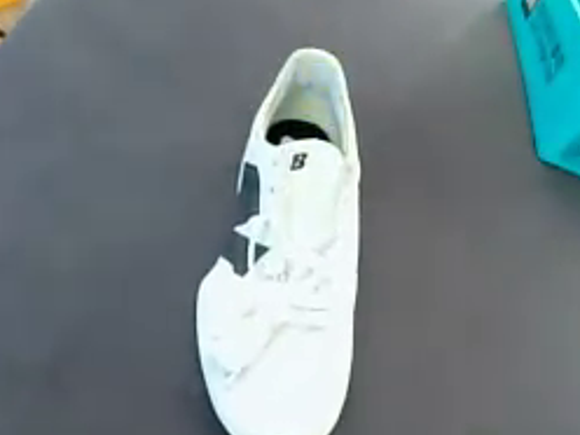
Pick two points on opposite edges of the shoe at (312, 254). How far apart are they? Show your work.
Real span ≈ 8.4 cm
Edges: (232, 249), (358, 258)
Span in pixels = √((358 - 232)² + (258 - 249)²) = 126 px
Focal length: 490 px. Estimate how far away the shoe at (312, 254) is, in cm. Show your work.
Distance = focal length × real span / span in pixels = 490 × 8.4 / 126 = 32.7 cm
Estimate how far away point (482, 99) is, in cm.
51.0
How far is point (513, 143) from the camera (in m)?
0.49
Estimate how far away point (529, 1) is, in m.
0.53
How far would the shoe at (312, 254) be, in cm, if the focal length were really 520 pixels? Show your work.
Distance = focal length × real span / span in pixels = 520 × 8.4 / 126 = 34.7 cm
